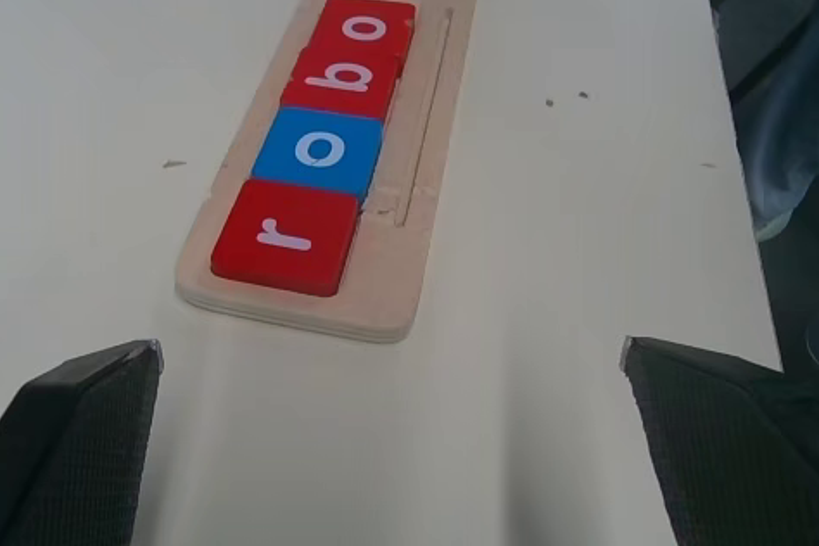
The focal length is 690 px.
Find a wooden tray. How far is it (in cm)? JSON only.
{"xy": [375, 304], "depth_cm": 16.8}
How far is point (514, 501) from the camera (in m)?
0.15
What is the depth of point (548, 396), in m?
0.16
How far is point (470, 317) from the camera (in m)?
0.17
